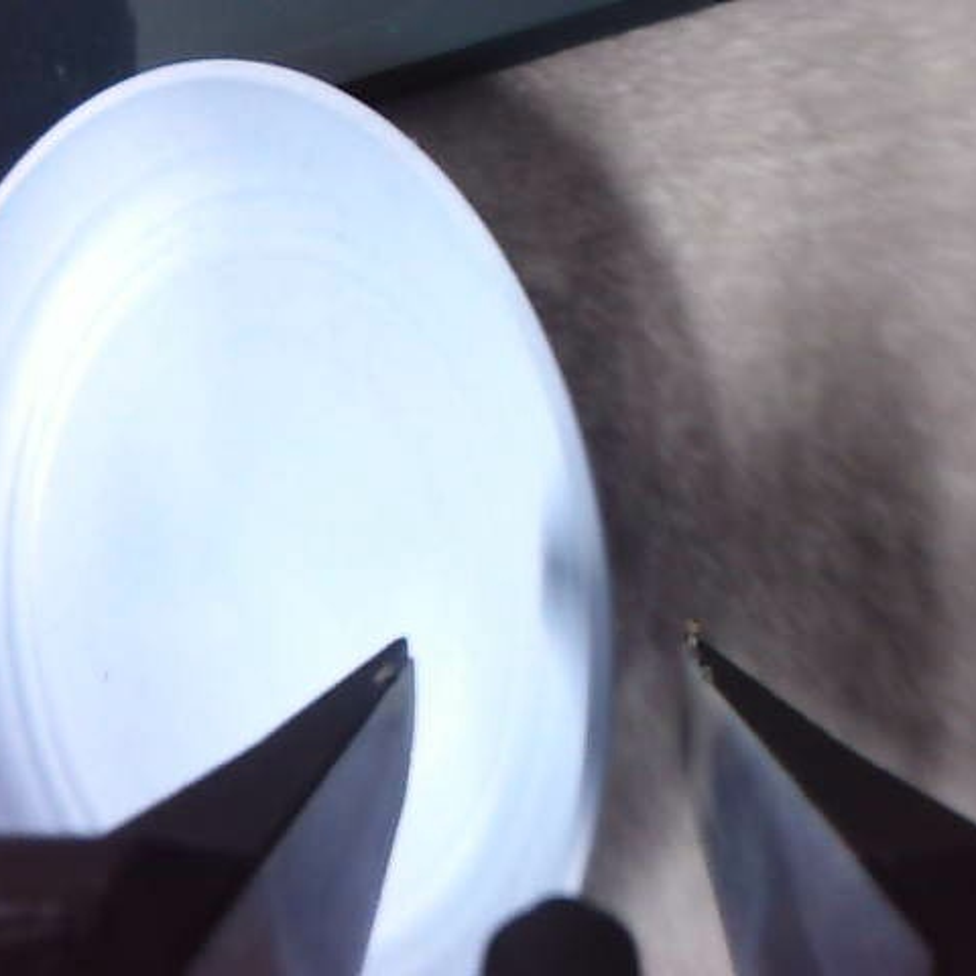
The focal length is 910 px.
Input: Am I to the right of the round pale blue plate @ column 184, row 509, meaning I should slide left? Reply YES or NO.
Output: YES
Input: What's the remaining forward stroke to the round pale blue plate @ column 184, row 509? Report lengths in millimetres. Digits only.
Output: 80
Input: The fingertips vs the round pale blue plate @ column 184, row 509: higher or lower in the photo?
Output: lower
